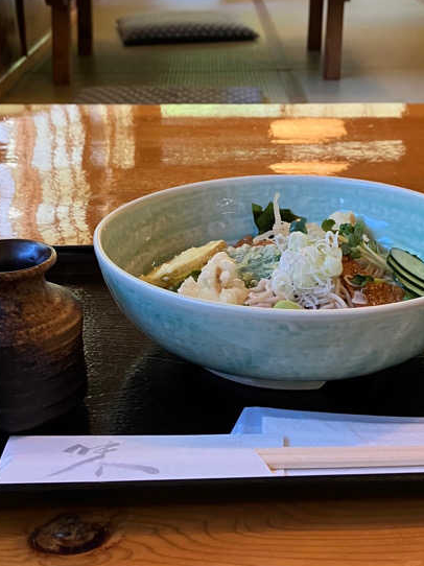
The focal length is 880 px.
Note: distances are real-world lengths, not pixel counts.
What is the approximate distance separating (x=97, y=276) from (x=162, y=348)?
0.14m

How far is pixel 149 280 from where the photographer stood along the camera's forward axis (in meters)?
0.57

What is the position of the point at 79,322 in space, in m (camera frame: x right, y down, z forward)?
(-0.07, 0.02, 0.48)

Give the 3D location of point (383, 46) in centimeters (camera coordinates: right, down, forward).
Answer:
(80, -110, 396)

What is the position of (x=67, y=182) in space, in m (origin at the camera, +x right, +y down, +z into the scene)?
(-0.15, -0.10, 0.89)

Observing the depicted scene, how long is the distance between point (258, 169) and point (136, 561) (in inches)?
22.7

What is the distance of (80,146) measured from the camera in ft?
3.35

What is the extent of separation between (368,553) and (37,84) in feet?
10.7

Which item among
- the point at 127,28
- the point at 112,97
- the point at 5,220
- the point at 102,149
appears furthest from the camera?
the point at 127,28

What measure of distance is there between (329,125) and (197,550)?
0.79 m

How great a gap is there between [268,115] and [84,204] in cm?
41

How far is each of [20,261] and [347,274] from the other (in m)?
0.21

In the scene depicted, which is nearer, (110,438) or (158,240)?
(110,438)

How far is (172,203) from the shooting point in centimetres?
63

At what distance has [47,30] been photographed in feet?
14.3

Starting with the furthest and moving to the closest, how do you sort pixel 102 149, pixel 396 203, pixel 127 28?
pixel 127 28 → pixel 102 149 → pixel 396 203

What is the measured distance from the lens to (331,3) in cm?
322

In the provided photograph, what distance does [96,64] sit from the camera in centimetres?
377

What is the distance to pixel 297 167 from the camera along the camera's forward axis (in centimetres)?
91

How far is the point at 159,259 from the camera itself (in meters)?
0.62

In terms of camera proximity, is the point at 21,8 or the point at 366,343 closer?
the point at 366,343

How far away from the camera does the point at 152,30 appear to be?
4.11 meters

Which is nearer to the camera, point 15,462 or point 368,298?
point 15,462
